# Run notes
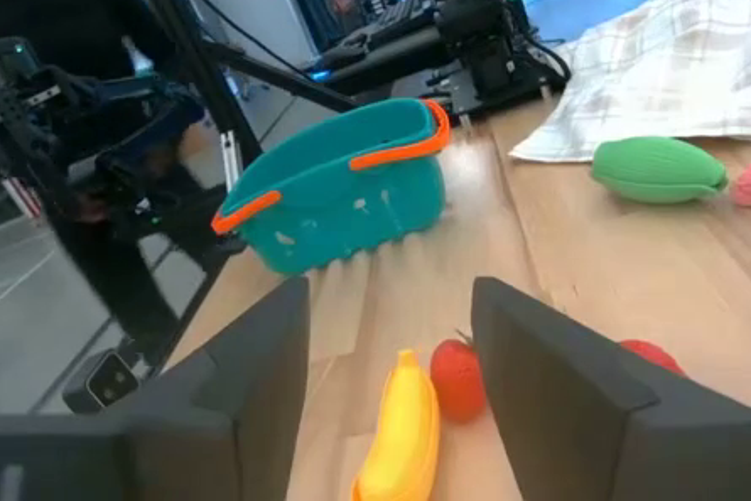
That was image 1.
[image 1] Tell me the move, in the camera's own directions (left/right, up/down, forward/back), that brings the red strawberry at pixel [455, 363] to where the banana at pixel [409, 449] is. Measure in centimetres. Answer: left: 3.0, down: 3.0, back: 3.9
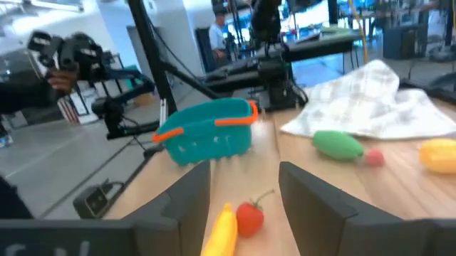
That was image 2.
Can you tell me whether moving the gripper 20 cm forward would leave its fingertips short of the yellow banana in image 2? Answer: No
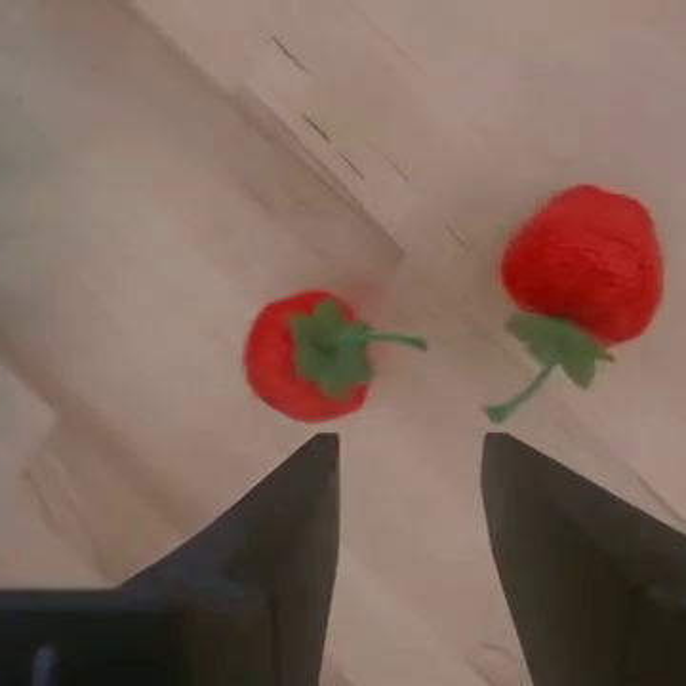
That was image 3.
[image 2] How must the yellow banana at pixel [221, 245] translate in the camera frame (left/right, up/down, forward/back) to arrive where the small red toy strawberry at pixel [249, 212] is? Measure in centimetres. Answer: right: 3.7, up: 2.3, forward: 4.0
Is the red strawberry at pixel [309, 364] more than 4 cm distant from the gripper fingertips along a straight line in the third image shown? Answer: Yes
